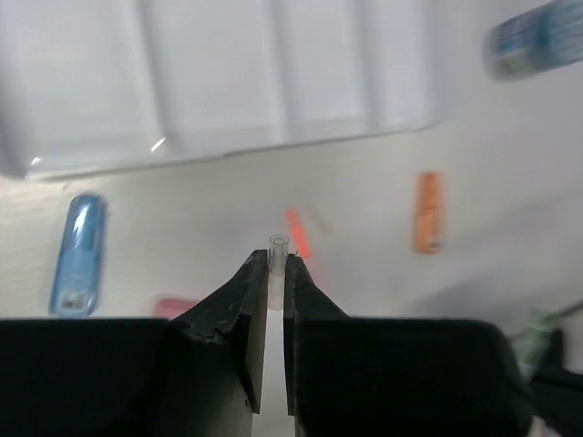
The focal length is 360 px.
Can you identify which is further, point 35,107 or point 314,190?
point 314,190

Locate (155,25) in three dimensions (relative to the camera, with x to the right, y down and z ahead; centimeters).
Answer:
(-9.8, -14.1, 25.6)

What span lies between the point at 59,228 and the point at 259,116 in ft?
0.557

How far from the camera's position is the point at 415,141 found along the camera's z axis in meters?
0.370

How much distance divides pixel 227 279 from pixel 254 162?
100 mm

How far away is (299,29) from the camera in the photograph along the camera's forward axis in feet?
0.997

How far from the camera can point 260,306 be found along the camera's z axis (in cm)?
9.9

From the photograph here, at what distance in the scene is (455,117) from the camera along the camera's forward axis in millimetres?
390

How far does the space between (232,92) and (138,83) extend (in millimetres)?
70

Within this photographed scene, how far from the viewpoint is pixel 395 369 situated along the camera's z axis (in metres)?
0.031

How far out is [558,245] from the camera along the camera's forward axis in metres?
0.494

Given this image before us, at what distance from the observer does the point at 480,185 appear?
1.365 ft

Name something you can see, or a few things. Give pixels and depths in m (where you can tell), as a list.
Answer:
- blue stick (80, 250): 0.241 m
- small clear tube (277, 247)
- white tray (228, 92): 0.283 m

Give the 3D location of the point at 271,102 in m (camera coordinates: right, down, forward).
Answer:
(-0.017, -0.100, 0.299)

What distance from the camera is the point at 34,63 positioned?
9.02 inches

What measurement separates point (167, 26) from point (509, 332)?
0.517 m

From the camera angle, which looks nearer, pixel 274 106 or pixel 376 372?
pixel 376 372

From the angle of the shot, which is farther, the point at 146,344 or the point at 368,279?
the point at 368,279
